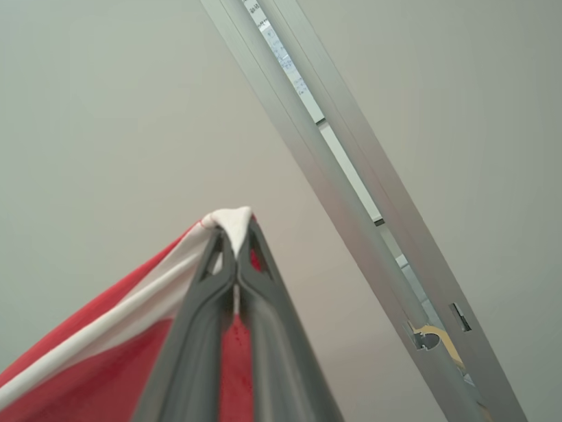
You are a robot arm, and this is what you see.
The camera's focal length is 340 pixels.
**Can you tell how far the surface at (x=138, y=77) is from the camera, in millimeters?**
I'd say 392 millimeters.

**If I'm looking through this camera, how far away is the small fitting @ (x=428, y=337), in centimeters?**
39.9 centimeters.

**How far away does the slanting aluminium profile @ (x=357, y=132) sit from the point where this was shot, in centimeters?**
Close to 38.4 centimeters.

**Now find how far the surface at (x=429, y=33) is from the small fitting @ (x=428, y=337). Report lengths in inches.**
The distance is about 12.4 inches.

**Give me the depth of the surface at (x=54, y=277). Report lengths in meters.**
About 0.505 meters.

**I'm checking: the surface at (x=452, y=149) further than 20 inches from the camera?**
No.

